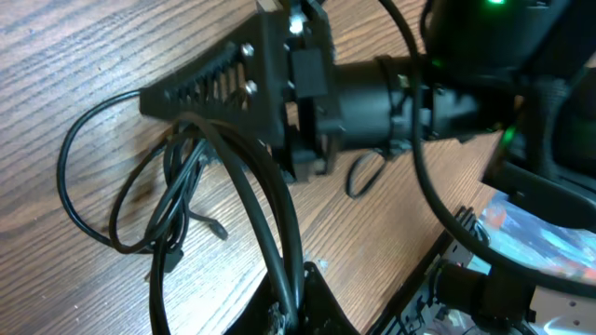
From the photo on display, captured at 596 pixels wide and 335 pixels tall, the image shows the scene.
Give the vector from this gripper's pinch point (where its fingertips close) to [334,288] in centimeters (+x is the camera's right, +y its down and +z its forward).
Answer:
(4.7, 12.1, 29.1)

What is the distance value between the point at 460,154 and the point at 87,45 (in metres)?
0.554

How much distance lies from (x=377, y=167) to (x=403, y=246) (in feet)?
0.445

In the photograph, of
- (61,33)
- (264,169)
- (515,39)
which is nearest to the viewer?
(264,169)

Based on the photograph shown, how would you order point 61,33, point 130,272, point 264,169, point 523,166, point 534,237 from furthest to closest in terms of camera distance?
point 534,237
point 130,272
point 61,33
point 523,166
point 264,169

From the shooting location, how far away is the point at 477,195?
582 millimetres

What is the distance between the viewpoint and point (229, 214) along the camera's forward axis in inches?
11.91

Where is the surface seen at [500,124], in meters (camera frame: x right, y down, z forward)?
(0.119, -0.026, 0.178)

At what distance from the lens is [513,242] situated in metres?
1.033

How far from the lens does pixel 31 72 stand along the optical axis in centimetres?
21.4

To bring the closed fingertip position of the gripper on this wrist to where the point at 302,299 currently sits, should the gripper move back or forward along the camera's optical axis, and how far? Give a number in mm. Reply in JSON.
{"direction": "back", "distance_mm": 24}

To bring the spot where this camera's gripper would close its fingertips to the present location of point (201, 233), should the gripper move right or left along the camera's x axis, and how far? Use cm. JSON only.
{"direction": "left", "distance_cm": 9.2}

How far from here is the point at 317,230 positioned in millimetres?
365

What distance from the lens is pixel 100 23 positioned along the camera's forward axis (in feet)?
0.773

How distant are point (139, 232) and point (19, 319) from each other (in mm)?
94

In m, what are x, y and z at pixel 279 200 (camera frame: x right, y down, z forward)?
(-0.005, 0.009, 0.083)

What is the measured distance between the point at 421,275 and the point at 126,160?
425mm

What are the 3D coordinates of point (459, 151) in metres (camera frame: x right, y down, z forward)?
(0.287, -0.030, 0.539)

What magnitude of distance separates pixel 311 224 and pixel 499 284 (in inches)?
9.89

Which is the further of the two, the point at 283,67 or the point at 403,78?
the point at 403,78

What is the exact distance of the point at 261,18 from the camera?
14.7 cm

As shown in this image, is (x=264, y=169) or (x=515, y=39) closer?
(x=264, y=169)

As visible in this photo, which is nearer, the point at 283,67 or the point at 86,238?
the point at 283,67

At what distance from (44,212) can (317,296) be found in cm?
24.6

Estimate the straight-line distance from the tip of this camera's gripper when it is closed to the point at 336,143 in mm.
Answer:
84

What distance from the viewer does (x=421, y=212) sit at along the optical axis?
48.2 cm

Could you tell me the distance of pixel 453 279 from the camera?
427 mm
